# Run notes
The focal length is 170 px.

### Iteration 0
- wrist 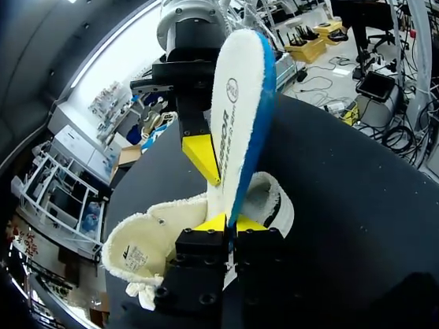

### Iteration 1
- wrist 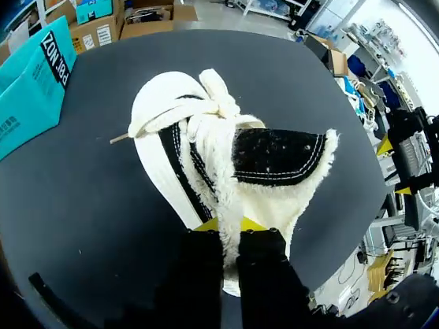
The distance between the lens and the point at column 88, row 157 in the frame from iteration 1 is 0.207 m.
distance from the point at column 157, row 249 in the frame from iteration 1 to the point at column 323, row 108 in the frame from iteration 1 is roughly 0.482 m
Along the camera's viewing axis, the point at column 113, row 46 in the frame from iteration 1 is 0.283 m out.
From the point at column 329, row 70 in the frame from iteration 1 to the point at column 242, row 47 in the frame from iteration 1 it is 0.994 m.
